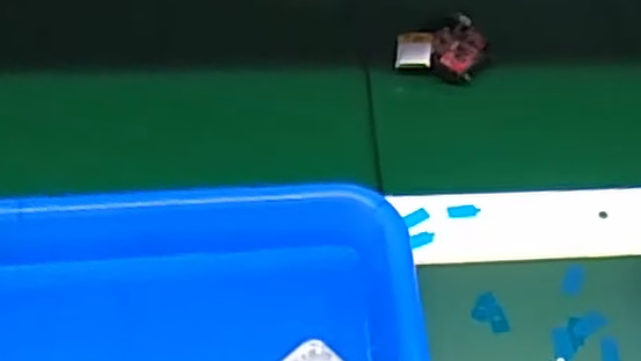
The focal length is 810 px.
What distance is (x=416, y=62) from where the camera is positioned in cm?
45.7

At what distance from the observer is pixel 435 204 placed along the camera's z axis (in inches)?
15.81

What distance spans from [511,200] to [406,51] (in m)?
0.110

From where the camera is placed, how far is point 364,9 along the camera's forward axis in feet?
4.328

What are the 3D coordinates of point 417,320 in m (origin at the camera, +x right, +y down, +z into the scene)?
(0.040, 0.058, 0.330)

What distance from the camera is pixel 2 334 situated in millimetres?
354

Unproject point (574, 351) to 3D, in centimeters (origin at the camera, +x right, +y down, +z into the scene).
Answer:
(11.3, 7.6, 34.8)

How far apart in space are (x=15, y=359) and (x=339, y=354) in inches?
5.28

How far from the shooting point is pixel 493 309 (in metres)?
0.362

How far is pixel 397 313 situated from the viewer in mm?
331

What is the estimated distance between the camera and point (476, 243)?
0.387m

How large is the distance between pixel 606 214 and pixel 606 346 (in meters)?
0.076

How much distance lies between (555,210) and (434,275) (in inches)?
3.05

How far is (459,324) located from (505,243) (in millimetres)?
53

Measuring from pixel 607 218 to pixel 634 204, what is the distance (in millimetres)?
17

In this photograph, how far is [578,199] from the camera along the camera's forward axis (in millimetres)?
406

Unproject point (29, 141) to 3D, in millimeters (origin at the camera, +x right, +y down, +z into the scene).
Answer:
(-597, -80, 1757)

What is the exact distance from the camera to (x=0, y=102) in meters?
1.738
